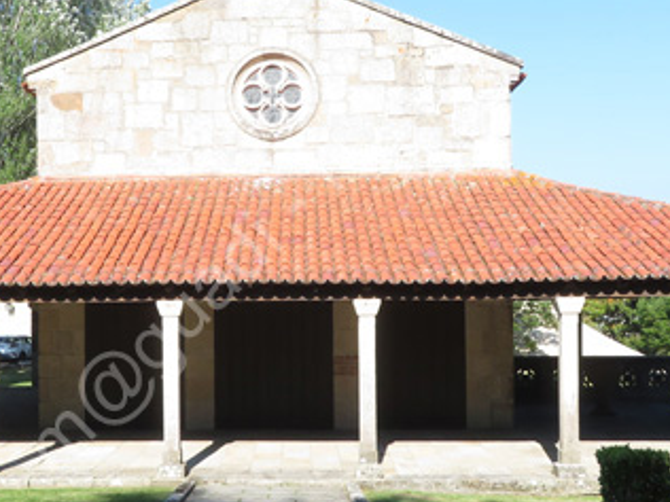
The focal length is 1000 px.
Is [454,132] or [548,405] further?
[548,405]

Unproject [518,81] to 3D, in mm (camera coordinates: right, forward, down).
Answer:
(3438, 19515, -3212)

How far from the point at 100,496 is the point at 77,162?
7.94 metres

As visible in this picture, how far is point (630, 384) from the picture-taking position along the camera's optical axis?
26090 millimetres

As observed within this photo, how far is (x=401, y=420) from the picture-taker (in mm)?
19417

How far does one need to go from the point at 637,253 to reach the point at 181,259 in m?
6.83

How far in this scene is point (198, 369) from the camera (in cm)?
1868

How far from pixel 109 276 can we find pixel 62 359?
476 centimetres

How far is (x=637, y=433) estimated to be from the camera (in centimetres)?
1908

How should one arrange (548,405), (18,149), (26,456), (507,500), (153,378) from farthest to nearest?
(18,149) → (548,405) → (153,378) → (26,456) → (507,500)

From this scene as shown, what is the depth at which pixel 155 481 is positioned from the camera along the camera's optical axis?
1431cm

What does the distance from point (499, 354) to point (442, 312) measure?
4.31 feet

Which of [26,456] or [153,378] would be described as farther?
[153,378]

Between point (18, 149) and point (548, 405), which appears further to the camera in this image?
point (18, 149)

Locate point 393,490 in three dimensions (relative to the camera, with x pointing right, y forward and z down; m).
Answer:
(0.79, 13.94, 3.33)

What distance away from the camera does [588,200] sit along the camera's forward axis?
59.1 feet

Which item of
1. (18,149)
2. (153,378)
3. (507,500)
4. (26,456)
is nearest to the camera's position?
(507,500)

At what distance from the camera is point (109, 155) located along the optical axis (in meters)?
19.1

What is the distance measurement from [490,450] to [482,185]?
15.9ft

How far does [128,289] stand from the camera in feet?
47.8

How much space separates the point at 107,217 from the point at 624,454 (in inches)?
377

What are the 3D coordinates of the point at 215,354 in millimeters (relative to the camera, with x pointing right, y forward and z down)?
(-2289, 18799, 1975)

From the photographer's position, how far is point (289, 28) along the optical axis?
19158mm
